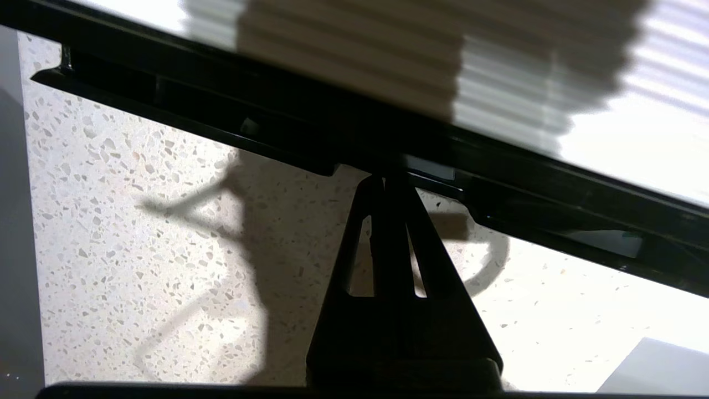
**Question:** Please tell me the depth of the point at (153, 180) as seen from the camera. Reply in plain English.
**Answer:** The point at (153, 180) sits about 16.7 cm away.

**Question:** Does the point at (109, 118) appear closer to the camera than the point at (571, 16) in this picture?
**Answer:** no

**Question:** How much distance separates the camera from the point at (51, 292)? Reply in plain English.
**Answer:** Estimated at 20.4 cm.

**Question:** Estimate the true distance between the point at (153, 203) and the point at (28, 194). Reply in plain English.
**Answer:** Estimated: 7.0 cm.

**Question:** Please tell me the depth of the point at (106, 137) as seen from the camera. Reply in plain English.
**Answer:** About 16.0 cm.

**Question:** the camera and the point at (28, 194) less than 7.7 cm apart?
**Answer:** no

